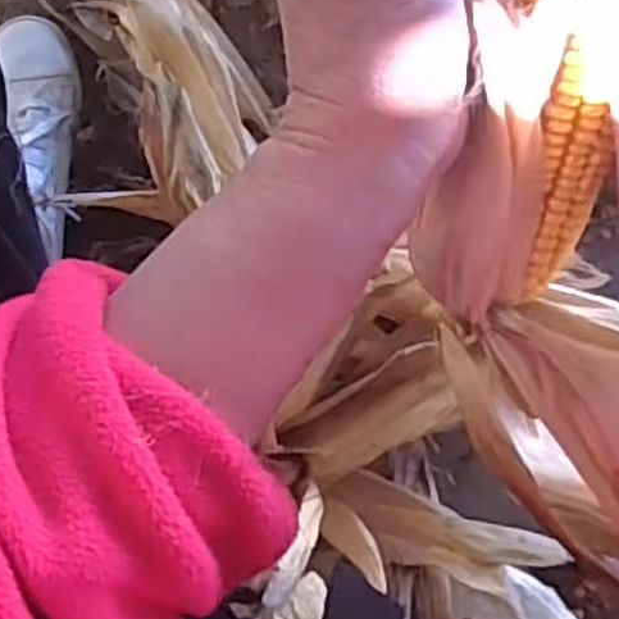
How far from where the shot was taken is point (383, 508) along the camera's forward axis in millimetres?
598

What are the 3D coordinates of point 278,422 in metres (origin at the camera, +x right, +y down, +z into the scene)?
(-0.021, 0.066, 0.569)

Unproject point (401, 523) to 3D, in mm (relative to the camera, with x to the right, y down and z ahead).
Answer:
(52, 127, 592)

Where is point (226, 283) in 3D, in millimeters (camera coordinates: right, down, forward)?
(-24, -8, 255)

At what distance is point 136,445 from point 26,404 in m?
0.036

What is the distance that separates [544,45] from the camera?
0.840ft

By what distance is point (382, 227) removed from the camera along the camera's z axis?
0.272 metres

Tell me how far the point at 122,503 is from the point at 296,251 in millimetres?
82

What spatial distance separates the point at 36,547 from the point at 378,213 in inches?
5.13

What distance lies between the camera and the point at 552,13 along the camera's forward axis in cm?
25.2

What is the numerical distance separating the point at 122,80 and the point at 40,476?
396mm

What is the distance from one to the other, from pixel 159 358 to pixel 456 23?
125 mm

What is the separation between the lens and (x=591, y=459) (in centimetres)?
32.2

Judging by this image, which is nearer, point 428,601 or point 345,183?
point 345,183

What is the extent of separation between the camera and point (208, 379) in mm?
260

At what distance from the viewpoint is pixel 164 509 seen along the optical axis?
24.4 cm

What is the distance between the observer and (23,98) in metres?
0.615

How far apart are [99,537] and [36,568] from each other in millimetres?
17

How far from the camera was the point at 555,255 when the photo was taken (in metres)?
0.336
